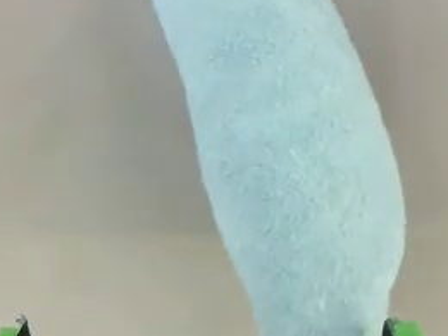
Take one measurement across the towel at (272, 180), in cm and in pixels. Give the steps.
Physical span ~ 6.3 cm
Endpoints: (210, 200), (389, 144)
Apparent span = sqrt((389 - 210)**2 + (200 - 144)**2) = 188 px
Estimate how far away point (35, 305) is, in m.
0.380
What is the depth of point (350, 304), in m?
0.149
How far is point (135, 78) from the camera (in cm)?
33.8
